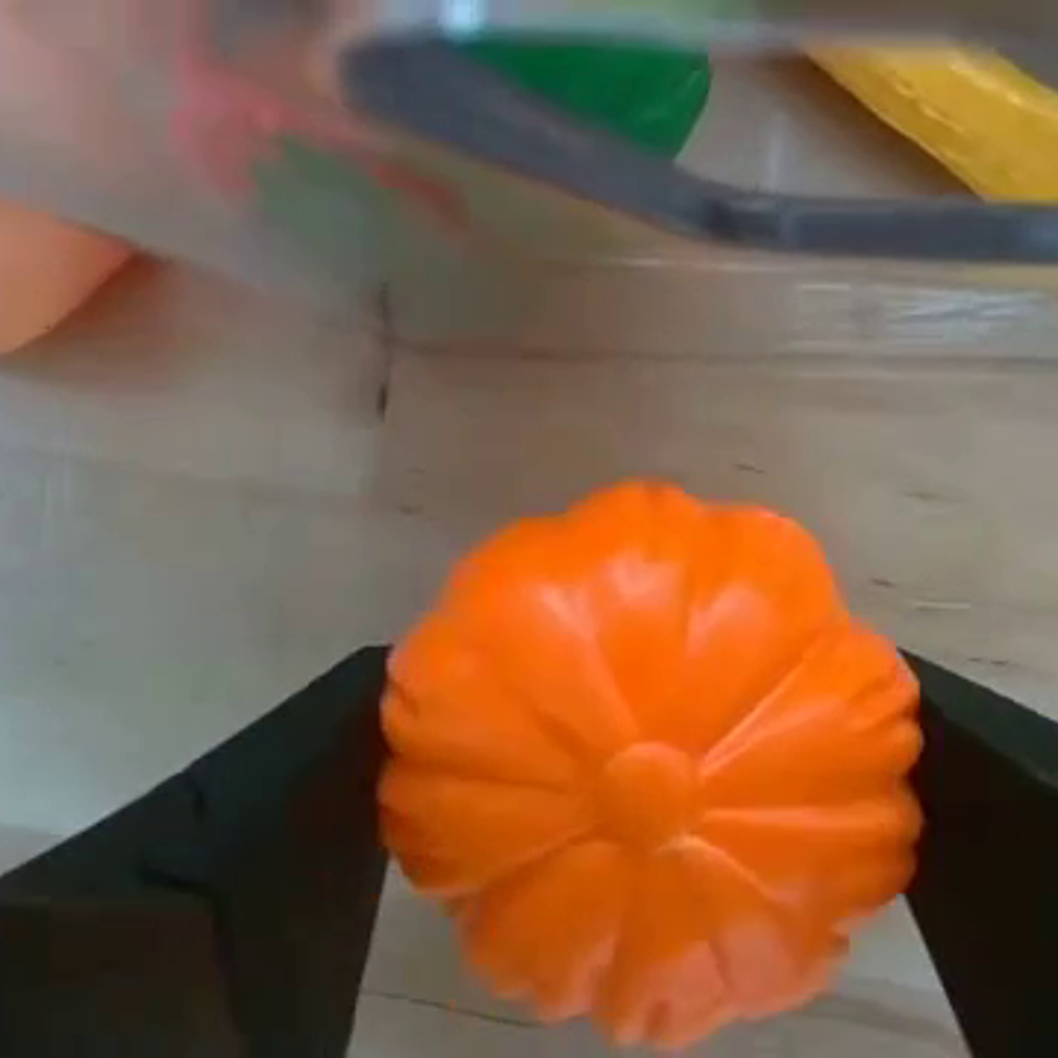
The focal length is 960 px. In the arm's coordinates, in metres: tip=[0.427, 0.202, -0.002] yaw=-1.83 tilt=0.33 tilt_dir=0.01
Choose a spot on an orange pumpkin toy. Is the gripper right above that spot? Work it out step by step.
Orange pumpkin toy: at (656, 730)
Spot straight below the gripper: (657, 691)
Gap right in the image ~ 0.000 m
Gap up in the image ~ 0.003 m
Image right, in the arm's axes = (cos(yaw), sin(yaw)) = (cos(-1.83), sin(-1.83)) = (-0.256, -0.967)
Image up, in the arm's axes = (-sin(yaw), cos(yaw)) = (0.967, -0.256)
Move = gap right * image right + gap up * image up = 0.000 * (-0.256, -0.967) + 0.003 * (0.967, -0.256) = (0.003, -0.001) m
Goal = tip + move = (0.427, 0.202) + (0.003, -0.001) = (0.430, 0.201) m
Distance to move = sqrt(0.003**2 + (-0.001)**2) = 0.003 m
Lined up (within 0.02 m)? 0.003 < 0.02, so yes
